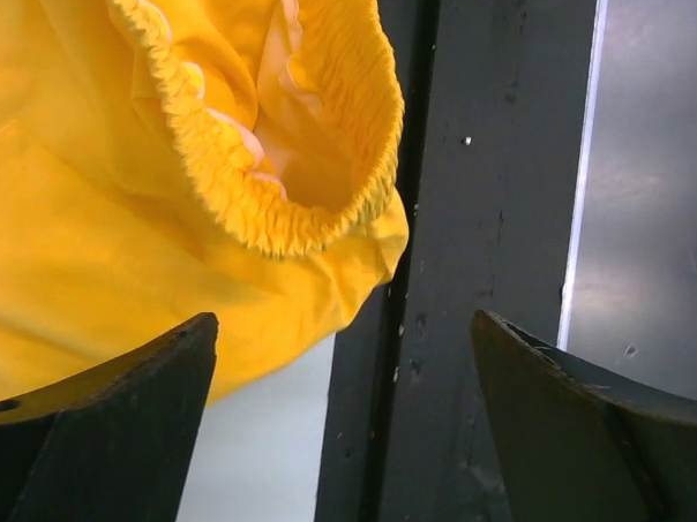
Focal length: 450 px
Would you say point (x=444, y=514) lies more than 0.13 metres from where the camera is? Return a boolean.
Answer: true
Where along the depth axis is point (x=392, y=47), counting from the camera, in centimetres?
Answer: 28.2 centimetres
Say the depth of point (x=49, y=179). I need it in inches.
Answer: 7.9 inches
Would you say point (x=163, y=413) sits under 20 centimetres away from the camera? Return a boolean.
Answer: true
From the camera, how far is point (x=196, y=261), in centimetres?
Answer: 21.2 centimetres
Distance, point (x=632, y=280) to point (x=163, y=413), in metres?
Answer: 0.340 metres
